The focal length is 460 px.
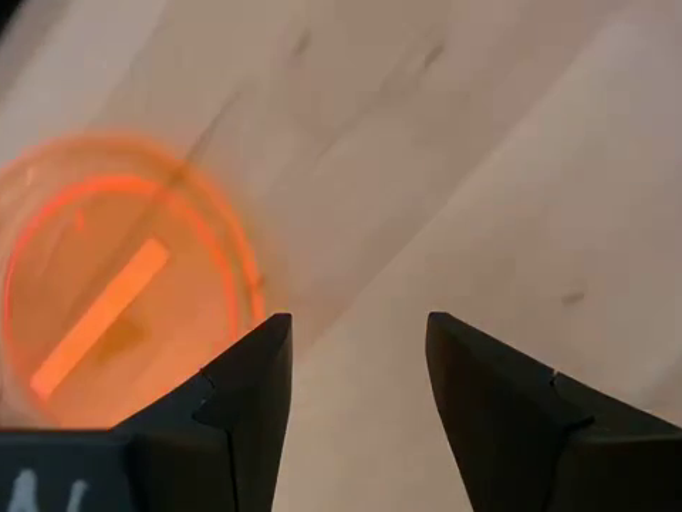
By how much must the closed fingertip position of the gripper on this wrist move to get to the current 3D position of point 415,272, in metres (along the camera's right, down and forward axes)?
(0.021, -0.015, 0.047)

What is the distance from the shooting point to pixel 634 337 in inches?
5.59

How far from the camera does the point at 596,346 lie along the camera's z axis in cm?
14.3

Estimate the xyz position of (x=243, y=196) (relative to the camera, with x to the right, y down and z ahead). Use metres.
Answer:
(-0.037, -0.022, 0.174)

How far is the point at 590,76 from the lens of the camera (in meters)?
0.148

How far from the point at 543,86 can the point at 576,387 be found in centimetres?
11.2

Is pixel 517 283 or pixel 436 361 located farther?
pixel 517 283

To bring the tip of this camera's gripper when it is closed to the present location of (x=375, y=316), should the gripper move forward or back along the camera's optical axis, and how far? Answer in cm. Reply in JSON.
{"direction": "forward", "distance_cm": 5.1}

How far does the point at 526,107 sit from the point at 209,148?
0.112 m

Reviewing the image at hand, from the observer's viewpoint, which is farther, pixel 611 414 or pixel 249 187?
pixel 249 187

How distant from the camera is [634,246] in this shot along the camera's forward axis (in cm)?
14.4

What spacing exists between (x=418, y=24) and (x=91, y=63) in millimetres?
127

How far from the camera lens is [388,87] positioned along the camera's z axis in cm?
15.8

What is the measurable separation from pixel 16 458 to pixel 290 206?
0.460ft

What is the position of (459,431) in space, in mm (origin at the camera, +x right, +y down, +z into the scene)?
(22, 33, 88)

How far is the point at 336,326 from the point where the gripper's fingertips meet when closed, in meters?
0.056

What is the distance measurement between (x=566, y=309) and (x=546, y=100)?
0.066m

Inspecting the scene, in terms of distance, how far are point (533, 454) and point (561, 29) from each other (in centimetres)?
13.8

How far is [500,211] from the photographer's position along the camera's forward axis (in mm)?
150

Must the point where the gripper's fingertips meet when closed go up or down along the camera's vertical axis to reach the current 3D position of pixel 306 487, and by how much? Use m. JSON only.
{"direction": "down", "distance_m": 0.062}

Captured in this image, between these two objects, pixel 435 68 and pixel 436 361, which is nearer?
pixel 436 361

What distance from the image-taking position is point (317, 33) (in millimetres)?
162

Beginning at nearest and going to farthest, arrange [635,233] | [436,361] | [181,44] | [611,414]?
1. [611,414]
2. [436,361]
3. [635,233]
4. [181,44]

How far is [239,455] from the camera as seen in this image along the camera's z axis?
0.206ft

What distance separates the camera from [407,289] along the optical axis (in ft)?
0.519

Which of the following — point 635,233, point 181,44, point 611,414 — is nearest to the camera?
point 611,414

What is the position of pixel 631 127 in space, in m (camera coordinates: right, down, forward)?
(0.089, -0.039, 0.146)
